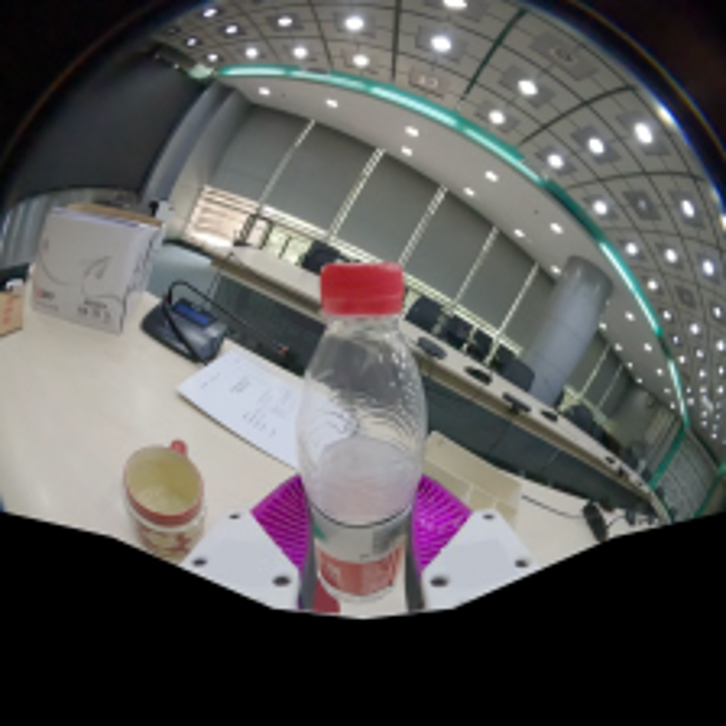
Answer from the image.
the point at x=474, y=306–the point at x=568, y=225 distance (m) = 2.72
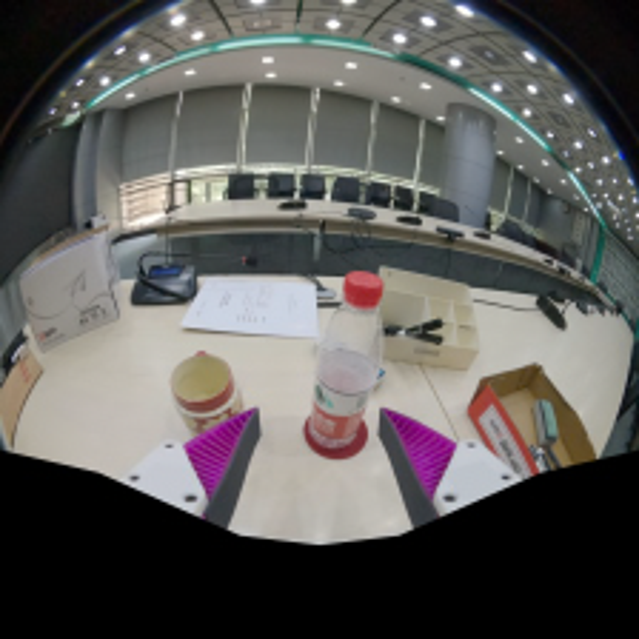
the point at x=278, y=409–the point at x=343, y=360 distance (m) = 0.19
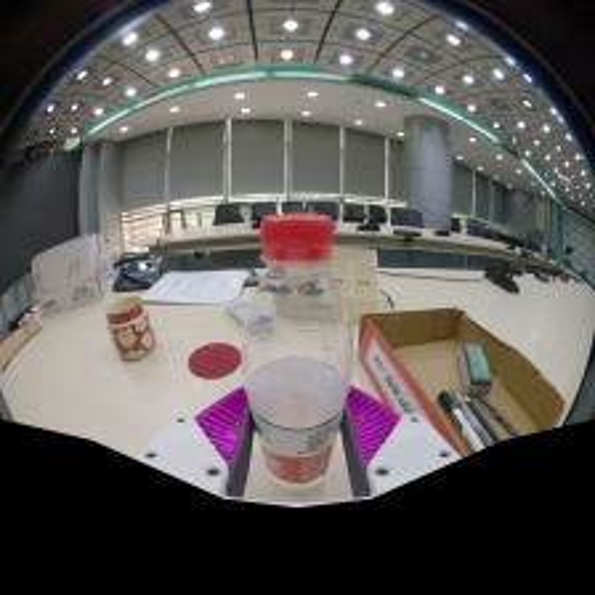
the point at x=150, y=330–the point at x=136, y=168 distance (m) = 5.57
